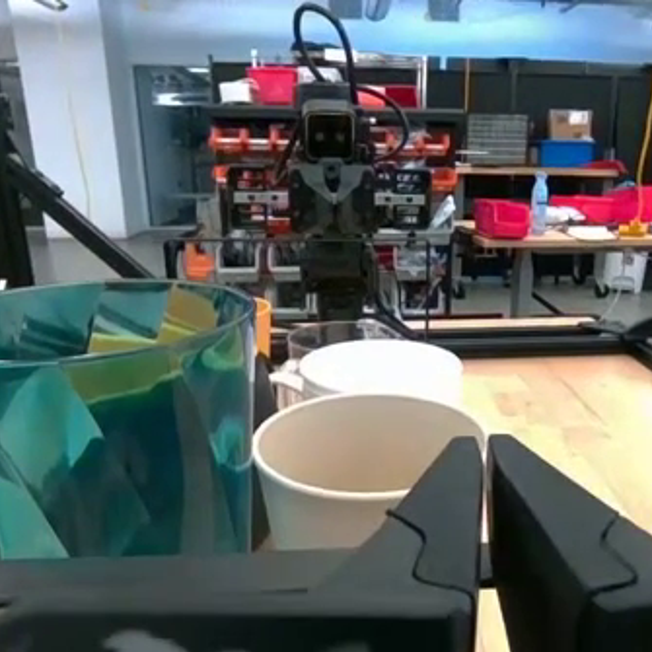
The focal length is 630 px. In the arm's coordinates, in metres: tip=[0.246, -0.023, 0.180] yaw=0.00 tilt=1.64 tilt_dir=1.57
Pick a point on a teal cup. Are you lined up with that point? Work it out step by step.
Teal cup: at (72, 386)
Spot straight below the gripper: below the picture
Offset right in the picture ≈ -0.091 m
Offset up in the picture ≈ 0.038 m
Picture right, in the arm's axes = (cos(yaw), sin(yaw)) = (cos(0.00), sin(0.00)) = (1.000, 0.000)
Picture up, in the arm's axes = (-sin(yaw), cos(yaw)) = (0.000, 1.000)
Move = offset right * picture right + offset up * picture up = -0.091 * (1.000, 0.000) + 0.038 * (0.000, 1.000) = (-0.091, 0.038) m
Target = tip + move = (0.246, -0.023) + (-0.091, 0.038) = (0.155, 0.015) m
Length of the move = sqrt((-0.091)^2 + 0.038^2) = 0.099 m
Lined up (within 0.02 m)? 0.099 >= 0.02, so no
